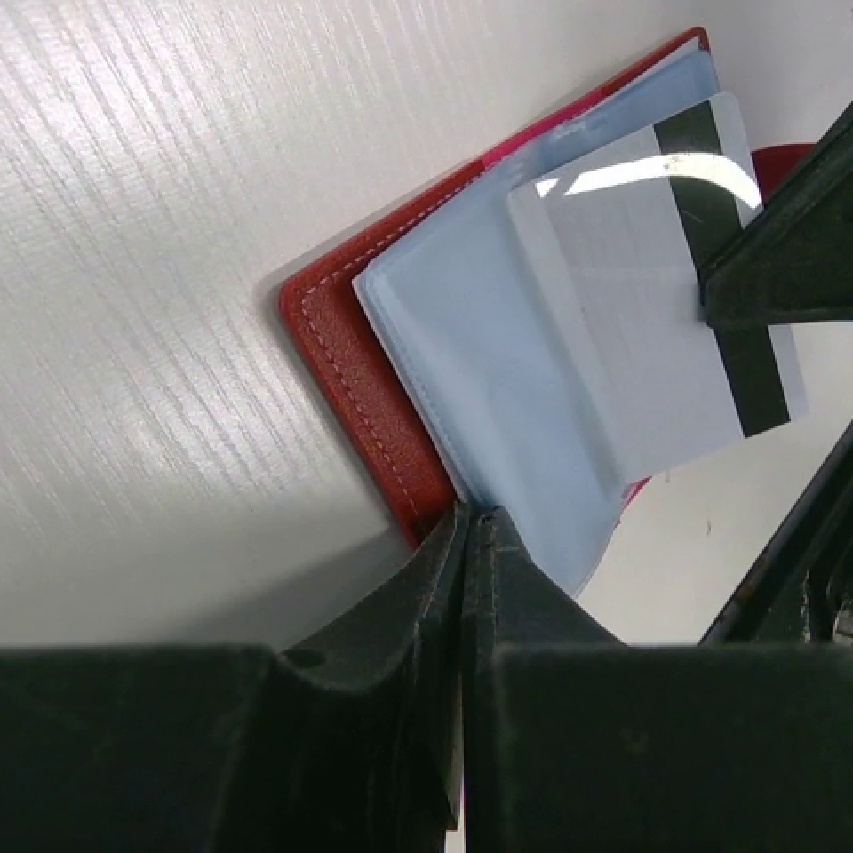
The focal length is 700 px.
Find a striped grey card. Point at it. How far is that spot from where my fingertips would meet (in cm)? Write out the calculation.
Where the fingertips would meet: pixel (474, 523), depth ≈ 14.9 cm
Striped grey card: pixel (619, 226), depth ≈ 15.9 cm
Forward = object depth - fingertip depth = 15.9 - 14.9 = 1.0 cm
Right of the fingertips ≈ 3.3 cm
Down from the fingertips ≈ -6.7 cm
Straight-line distance = √(forward² + right² + down²) = √(1.0² + 3.3² + (-6.7)²) = 7.5 cm
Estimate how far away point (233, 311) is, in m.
0.12
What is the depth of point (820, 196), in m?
0.15
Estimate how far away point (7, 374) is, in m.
0.09
